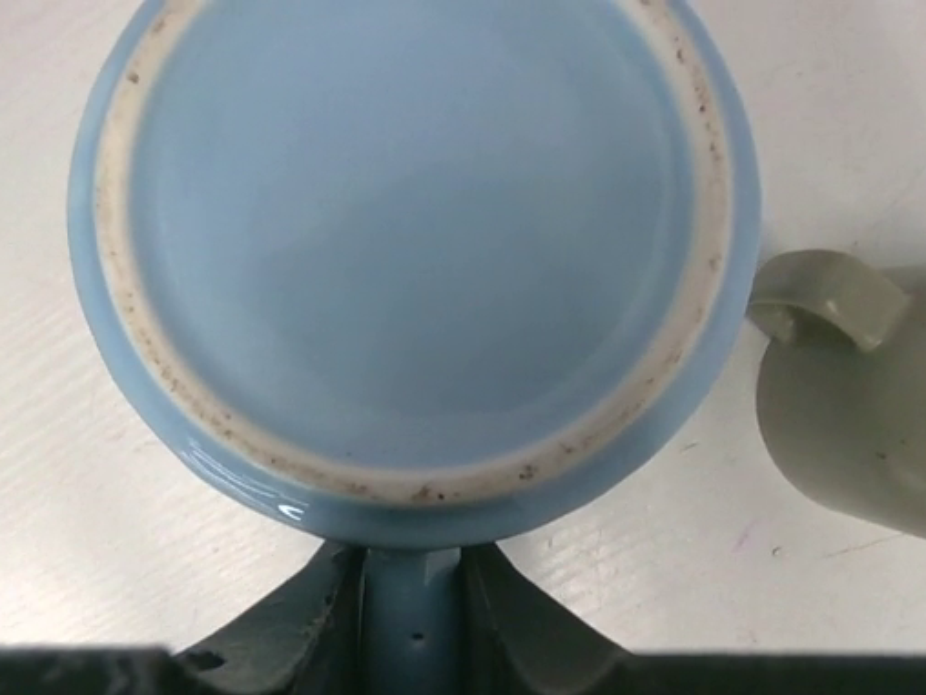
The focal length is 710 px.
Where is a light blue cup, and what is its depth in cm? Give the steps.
Pixel: (414, 256)
Edges: (84, 306), (744, 306)
Span in pixels = 744 - 84 = 660 px
Real span ≈ 9.5 cm
Depth = focal length * real span / span in pixels = 710 * 9.5 / 660 = 10.2 cm
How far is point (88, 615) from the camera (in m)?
0.21
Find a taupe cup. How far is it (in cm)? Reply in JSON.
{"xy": [881, 365], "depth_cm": 14.1}
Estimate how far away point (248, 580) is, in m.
0.20
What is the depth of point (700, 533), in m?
0.20
